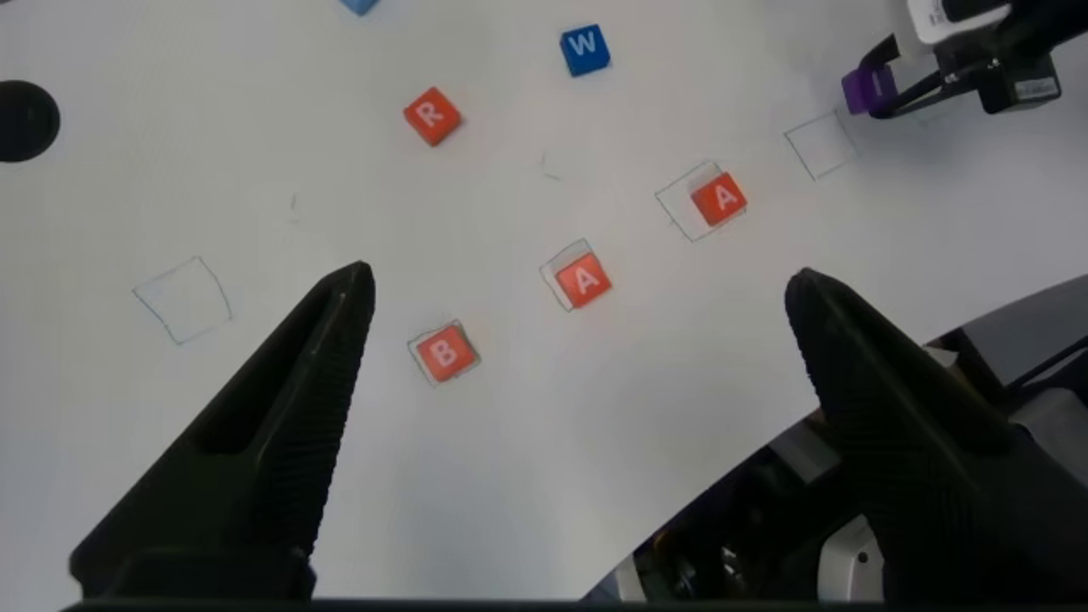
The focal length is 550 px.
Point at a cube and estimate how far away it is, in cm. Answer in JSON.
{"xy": [583, 279], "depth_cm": 39.7}
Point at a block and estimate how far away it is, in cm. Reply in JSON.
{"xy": [583, 43], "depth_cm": 41.3}
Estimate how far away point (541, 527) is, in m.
0.390
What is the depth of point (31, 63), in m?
0.383
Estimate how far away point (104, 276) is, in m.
0.375
